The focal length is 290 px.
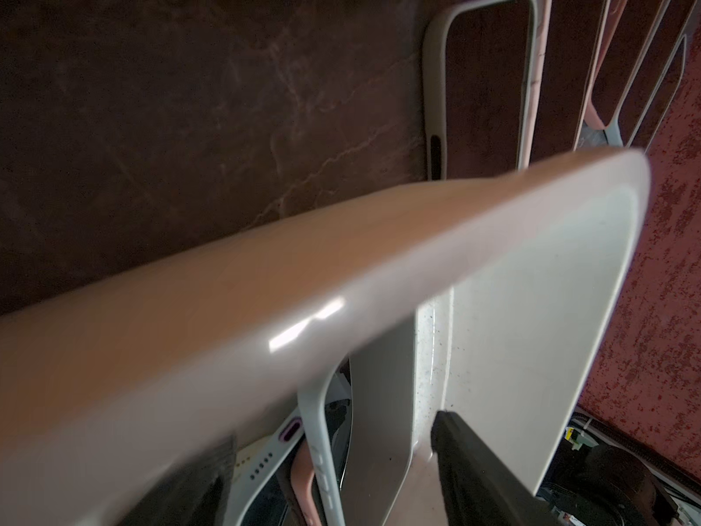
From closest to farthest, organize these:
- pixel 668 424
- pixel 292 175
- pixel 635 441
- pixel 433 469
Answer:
pixel 292 175 → pixel 433 469 → pixel 668 424 → pixel 635 441

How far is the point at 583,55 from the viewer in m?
0.184

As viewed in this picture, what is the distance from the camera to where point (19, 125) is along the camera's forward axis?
0.200 ft

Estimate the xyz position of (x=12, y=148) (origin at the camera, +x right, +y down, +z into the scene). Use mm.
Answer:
(-75, -24, 61)

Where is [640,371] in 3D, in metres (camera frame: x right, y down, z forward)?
(0.532, 0.187, 0.570)

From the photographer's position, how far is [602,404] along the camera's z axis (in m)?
0.648

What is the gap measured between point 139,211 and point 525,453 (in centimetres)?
23.4

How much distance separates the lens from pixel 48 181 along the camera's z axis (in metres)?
0.066

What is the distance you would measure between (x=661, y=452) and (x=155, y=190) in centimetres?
90.0

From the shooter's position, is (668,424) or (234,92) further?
(668,424)

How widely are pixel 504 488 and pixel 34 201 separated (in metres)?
0.123

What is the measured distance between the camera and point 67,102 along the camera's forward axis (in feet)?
0.211

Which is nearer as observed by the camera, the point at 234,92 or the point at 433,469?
the point at 234,92

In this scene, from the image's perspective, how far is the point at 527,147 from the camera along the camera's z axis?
0.181 metres

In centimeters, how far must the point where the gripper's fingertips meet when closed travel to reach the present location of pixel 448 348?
12.2

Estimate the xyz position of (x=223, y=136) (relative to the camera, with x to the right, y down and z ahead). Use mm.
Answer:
(-39, -36, 87)

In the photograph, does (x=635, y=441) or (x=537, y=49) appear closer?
(x=537, y=49)

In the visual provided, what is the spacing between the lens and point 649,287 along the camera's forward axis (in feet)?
1.674

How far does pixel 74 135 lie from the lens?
6.7cm

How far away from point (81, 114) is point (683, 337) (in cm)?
75.5

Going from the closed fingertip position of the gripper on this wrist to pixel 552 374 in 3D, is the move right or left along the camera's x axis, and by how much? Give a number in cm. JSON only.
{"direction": "right", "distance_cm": 10.6}

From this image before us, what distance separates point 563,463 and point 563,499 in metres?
0.035

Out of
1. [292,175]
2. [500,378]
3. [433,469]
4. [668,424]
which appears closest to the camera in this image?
[292,175]

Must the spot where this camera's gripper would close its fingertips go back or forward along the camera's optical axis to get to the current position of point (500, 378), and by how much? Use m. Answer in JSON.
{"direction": "forward", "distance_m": 0.083}

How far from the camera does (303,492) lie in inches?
4.68

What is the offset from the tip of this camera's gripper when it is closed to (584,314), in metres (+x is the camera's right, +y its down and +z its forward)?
(0.103, -0.030, 0.034)

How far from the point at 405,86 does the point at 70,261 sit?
0.418 feet
